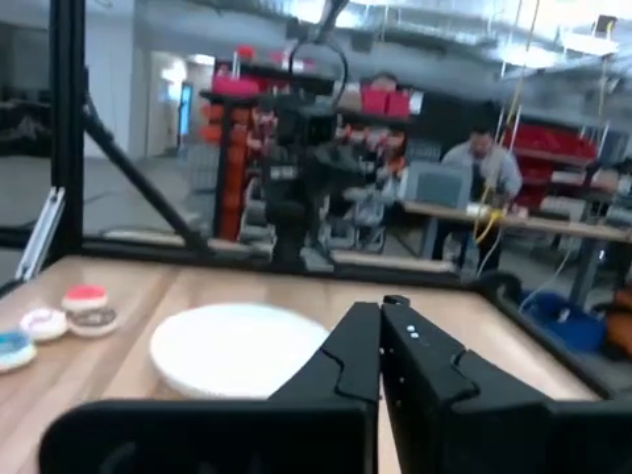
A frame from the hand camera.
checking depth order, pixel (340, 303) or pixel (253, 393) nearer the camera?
pixel (253, 393)
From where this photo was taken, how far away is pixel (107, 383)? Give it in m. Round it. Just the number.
0.4
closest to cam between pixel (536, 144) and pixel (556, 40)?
pixel (536, 144)
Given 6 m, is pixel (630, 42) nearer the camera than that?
yes
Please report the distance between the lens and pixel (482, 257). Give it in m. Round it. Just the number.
2.4
